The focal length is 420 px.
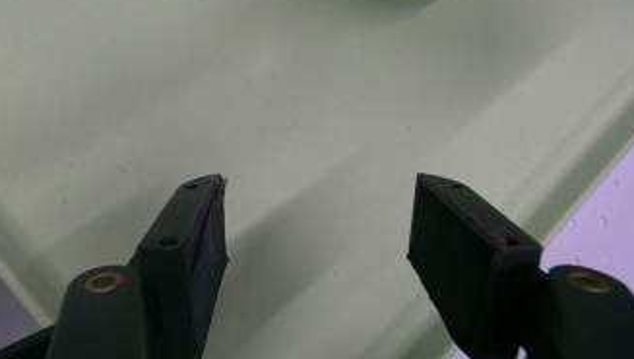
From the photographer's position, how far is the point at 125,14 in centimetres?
13.3

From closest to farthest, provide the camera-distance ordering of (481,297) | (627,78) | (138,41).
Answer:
(481,297), (138,41), (627,78)

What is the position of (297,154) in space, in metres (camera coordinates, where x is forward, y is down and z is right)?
(0.141, -0.008, -0.007)

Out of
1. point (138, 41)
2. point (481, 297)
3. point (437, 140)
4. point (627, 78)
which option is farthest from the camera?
point (627, 78)

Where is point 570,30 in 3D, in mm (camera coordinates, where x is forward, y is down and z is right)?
(193, -65, 109)

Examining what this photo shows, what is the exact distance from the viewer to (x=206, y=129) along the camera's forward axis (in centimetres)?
13.3

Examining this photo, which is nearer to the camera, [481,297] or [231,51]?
[481,297]

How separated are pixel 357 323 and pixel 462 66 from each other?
106mm

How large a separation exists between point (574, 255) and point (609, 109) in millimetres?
67

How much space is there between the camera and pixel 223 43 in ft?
0.47

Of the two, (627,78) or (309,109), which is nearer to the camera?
(309,109)

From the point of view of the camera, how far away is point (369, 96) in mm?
155

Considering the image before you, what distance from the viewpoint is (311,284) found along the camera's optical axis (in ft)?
0.44

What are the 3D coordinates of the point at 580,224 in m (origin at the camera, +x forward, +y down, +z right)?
(0.173, 0.018, 0.102)

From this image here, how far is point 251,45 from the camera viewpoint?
14.5cm

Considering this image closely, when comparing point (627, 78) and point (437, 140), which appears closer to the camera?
point (437, 140)

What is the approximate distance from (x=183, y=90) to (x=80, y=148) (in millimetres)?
36

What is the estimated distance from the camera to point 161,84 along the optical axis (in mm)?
132

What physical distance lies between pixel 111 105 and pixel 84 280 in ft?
0.25

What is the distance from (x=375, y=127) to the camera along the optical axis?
153mm

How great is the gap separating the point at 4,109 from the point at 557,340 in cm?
14.4

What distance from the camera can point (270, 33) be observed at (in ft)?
0.48

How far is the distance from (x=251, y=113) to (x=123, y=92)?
0.04m
